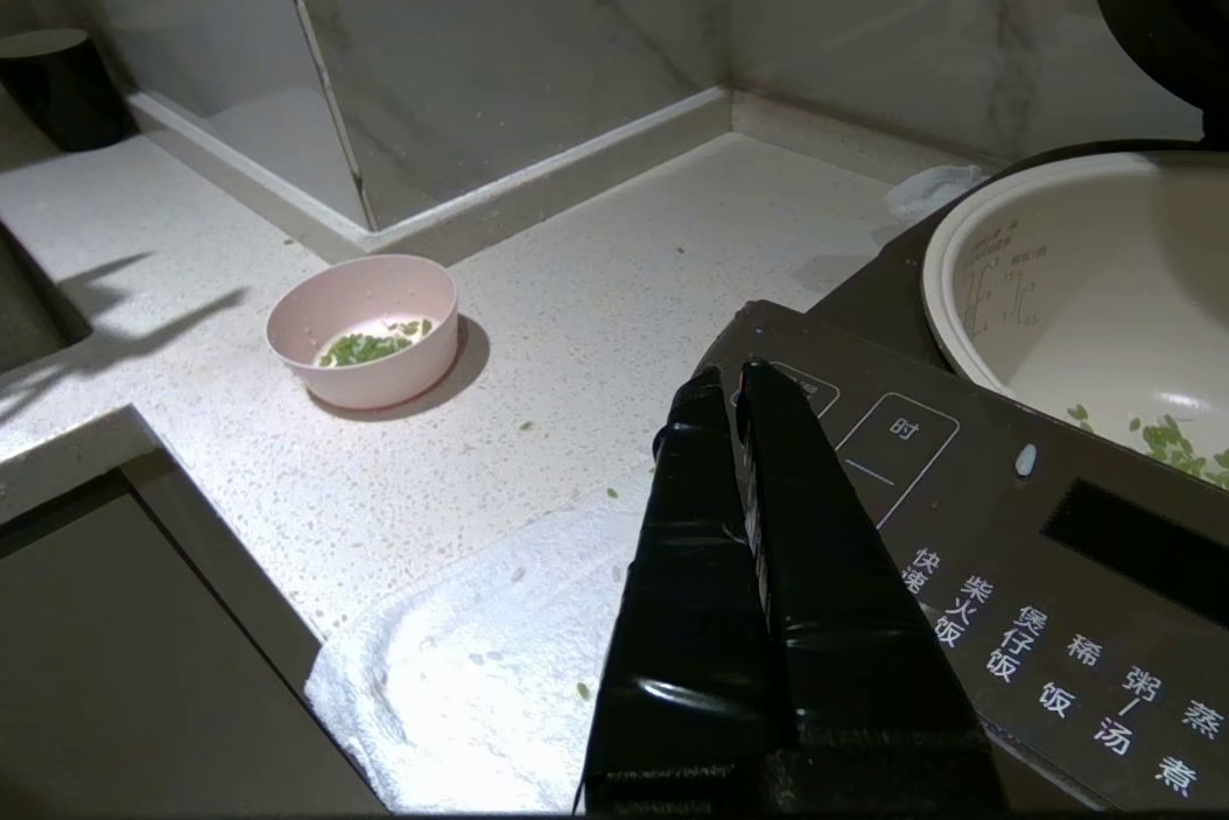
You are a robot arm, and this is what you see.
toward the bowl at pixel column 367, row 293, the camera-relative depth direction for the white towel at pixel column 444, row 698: farther
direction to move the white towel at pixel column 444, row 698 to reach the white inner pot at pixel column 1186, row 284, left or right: right
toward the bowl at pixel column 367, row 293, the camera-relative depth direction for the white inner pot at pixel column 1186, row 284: farther
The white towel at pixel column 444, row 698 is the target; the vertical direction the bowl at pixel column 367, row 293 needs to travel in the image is down.
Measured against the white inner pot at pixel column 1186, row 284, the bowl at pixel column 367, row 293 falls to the left in the image.
